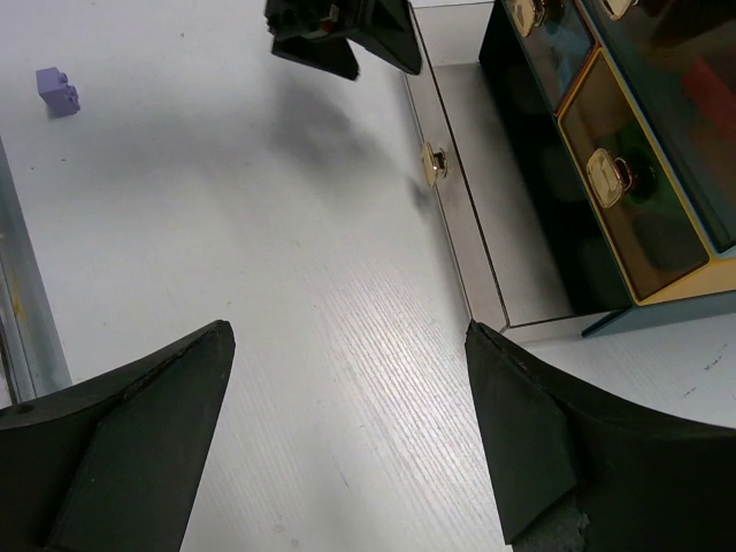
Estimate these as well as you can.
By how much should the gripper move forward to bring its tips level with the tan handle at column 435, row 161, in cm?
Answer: 24.3 cm
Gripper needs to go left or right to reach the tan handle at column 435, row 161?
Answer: right
